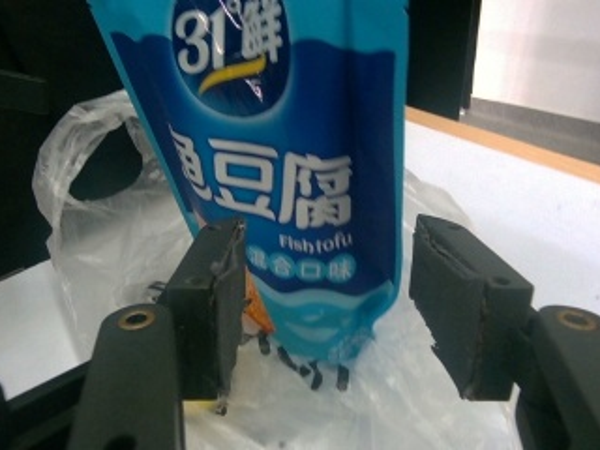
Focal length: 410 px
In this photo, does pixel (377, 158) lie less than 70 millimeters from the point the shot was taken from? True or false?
False.
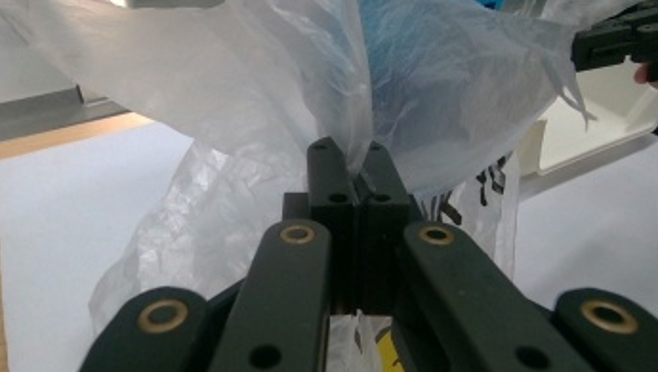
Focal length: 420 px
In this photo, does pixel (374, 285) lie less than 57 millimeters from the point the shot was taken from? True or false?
False.
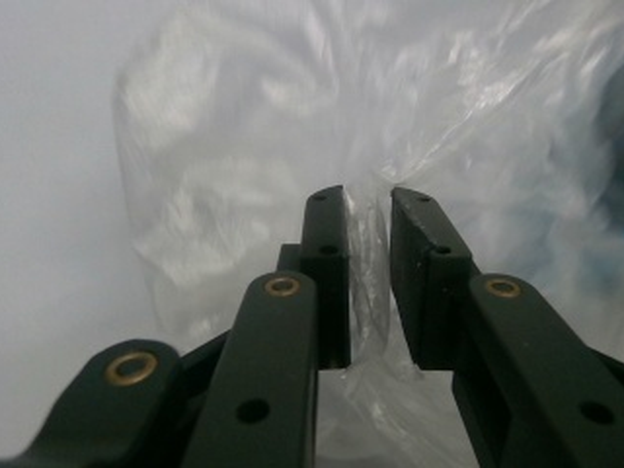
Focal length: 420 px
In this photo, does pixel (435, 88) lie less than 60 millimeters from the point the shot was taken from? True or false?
False.
